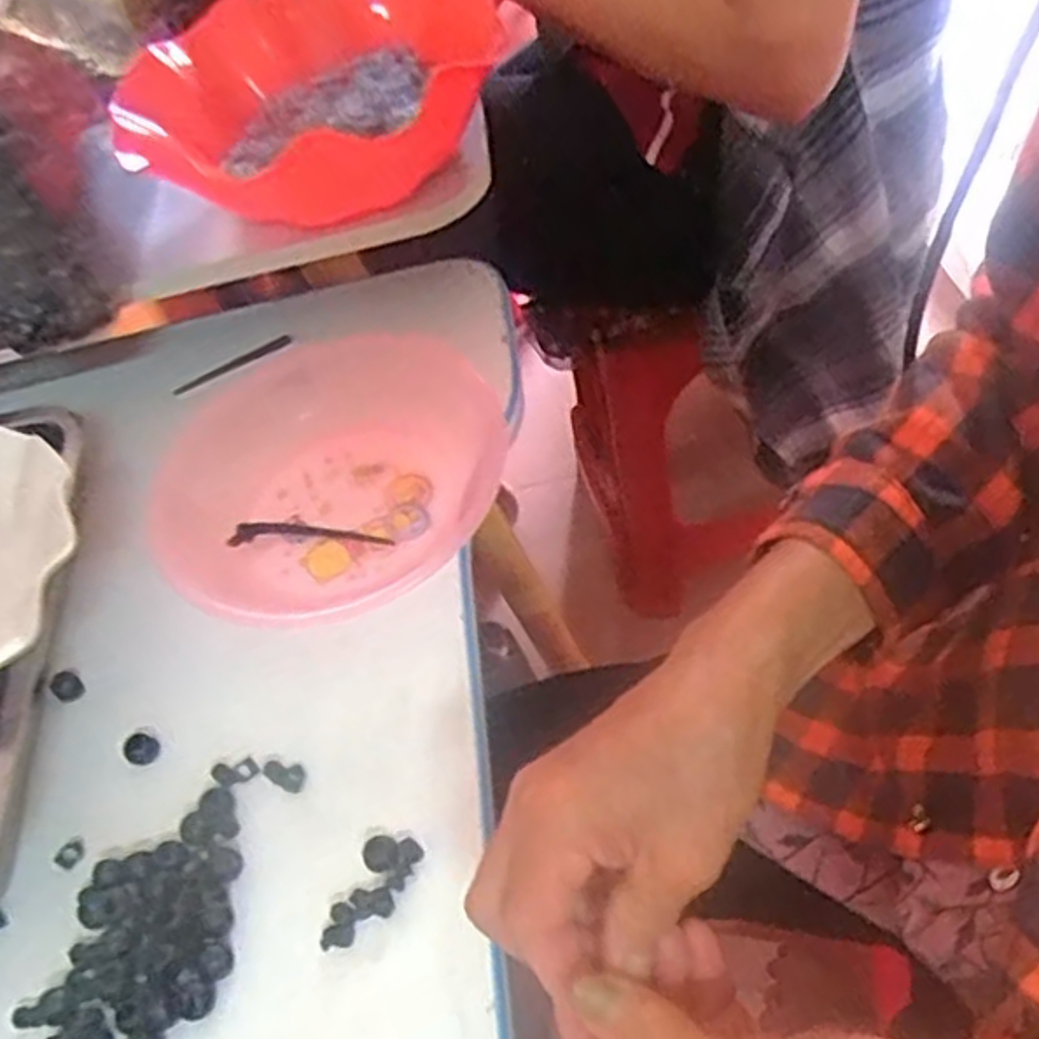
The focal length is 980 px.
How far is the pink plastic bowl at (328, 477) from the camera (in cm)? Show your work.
Edge pixels: (154, 479), (502, 477)
Physical size ≈ 19.2 cm
Apparent size = √((502 − 154)² + (479 − 477)²) = 348 px
Depth = focal length × physical size ÷ apparent size = 980 × 19.2 ÷ 348 = 54.1 cm
